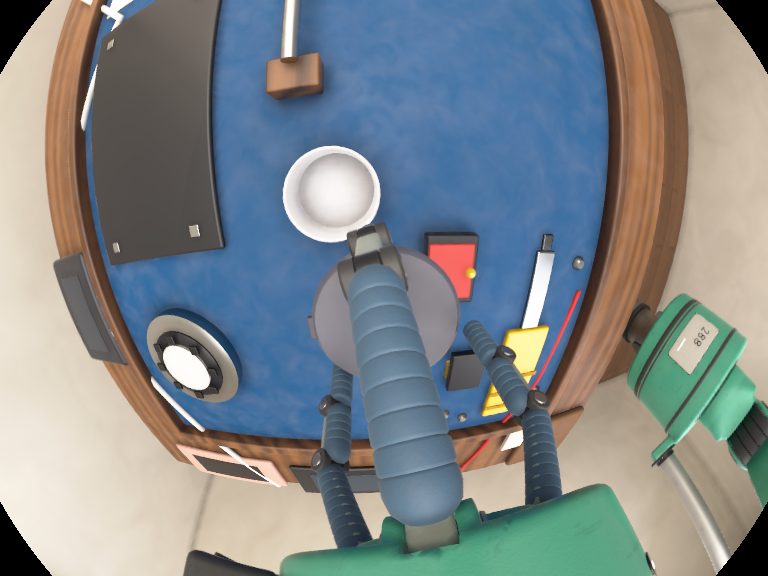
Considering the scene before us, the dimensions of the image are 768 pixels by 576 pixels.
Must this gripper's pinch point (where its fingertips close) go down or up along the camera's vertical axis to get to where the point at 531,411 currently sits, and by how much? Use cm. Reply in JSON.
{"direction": "down", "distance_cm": 4.0}

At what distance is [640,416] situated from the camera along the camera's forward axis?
128.9 cm

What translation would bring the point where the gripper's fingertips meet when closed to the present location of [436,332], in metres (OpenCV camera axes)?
(0.025, 0.007, -0.005)

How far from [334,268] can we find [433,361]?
0.300 ft

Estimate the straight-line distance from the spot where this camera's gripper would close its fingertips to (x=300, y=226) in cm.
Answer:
14.1

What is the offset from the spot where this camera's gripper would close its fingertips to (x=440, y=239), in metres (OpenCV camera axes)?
(0.054, -0.078, 0.118)

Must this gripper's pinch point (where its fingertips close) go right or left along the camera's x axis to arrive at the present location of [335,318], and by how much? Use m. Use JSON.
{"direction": "left", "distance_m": 0.040}

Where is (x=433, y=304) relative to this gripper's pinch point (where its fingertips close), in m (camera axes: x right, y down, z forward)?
(0.021, -0.012, -0.011)

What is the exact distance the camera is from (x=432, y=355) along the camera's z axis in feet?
0.573

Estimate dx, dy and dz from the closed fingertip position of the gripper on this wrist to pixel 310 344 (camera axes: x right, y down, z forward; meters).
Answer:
(-0.116, 0.059, 0.193)

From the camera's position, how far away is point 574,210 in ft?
1.007

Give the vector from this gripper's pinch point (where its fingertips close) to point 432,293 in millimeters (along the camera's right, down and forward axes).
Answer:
(20, -19, -13)

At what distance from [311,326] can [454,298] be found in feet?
0.309

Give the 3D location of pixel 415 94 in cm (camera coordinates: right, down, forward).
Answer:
(3.5, -21.5, 23.8)

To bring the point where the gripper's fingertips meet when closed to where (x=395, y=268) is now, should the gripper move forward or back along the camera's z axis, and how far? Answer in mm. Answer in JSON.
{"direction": "back", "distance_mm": 103}

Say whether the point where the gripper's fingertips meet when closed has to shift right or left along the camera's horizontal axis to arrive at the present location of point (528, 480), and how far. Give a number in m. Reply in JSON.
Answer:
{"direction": "right", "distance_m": 0.050}

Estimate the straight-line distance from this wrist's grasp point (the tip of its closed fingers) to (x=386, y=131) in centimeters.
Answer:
21.1

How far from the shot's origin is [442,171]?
280 millimetres

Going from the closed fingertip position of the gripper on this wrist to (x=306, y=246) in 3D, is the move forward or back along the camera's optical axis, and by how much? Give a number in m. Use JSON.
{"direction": "forward", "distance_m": 0.132}

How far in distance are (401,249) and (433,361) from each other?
8.0 cm
